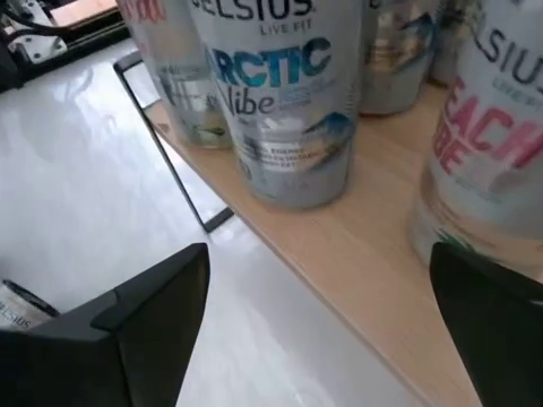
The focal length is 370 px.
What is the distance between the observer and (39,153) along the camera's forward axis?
0.440 m

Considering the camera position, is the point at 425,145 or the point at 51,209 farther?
the point at 51,209

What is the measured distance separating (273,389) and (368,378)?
0.228 feet

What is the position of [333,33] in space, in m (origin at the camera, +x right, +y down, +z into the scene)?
(0.018, -0.048, 0.102)

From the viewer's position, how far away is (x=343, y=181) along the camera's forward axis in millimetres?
167

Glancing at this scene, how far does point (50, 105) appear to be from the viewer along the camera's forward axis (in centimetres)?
49.0

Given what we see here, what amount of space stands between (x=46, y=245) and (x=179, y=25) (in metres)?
0.309

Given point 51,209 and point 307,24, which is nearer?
point 307,24

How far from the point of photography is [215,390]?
0.271 metres

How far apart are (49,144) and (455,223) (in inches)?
18.56

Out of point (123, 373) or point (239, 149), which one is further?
point (239, 149)

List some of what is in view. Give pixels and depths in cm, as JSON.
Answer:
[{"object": "Peach Vibe can", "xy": [525, 124], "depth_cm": 7.8}, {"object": "Arctic Vibe can", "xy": [289, 102], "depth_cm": 11.7}]

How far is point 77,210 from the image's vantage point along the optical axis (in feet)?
1.258

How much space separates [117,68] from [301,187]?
5.17 inches

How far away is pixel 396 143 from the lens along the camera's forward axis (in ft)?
0.630

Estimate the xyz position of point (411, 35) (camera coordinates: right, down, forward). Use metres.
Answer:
(0.064, -0.076, 0.162)

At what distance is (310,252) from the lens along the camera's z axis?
163 millimetres

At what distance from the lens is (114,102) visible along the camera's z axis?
478mm
